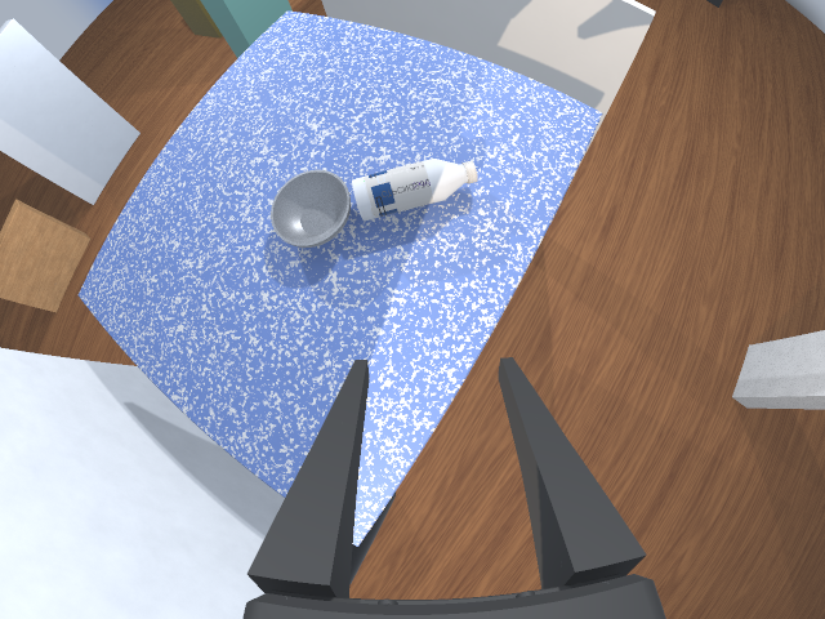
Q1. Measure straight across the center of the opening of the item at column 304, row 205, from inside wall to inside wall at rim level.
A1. 10.8 cm

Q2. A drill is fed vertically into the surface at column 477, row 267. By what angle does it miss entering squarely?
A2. 0°

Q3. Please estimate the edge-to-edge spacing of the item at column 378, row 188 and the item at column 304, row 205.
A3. 0.9 cm

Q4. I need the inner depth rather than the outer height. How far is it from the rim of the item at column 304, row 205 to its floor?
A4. 3.9 cm

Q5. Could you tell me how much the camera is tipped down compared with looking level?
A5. 78°

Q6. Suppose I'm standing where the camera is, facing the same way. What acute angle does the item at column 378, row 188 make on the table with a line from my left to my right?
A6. 14°

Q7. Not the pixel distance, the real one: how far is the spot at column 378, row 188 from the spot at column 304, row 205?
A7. 13.1 cm

